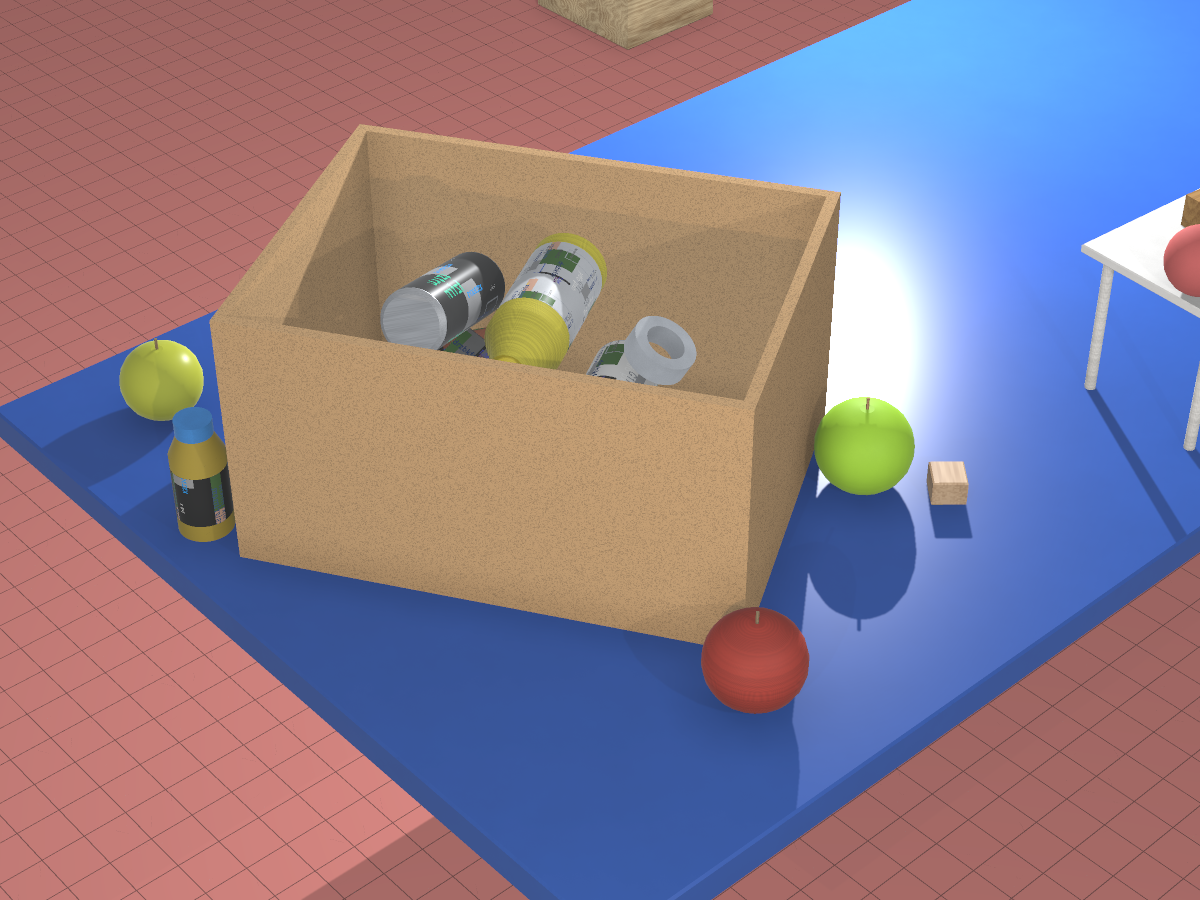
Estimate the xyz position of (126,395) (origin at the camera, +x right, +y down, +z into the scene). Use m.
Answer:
(-0.391, -0.045, 1.857)

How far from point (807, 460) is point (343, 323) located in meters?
0.397

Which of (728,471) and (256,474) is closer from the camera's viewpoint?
(728,471)

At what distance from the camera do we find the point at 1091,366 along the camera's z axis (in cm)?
190.1

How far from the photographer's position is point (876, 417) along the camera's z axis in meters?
1.763

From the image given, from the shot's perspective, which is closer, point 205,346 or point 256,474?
point 256,474

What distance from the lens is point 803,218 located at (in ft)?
5.782

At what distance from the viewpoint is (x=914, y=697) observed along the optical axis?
1614 millimetres

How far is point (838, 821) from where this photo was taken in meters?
2.602

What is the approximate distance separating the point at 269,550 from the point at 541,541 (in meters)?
0.228

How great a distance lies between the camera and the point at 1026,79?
7.748 feet

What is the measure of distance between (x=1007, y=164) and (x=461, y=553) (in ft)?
2.712

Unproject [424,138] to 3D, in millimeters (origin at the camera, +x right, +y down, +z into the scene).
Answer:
(-142, -252, 1819)

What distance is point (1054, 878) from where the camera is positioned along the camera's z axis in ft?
8.305

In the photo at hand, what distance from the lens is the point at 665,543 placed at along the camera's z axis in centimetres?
161.2

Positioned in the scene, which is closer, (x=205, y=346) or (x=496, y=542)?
(x=496, y=542)

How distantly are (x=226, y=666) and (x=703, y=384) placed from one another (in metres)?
1.132
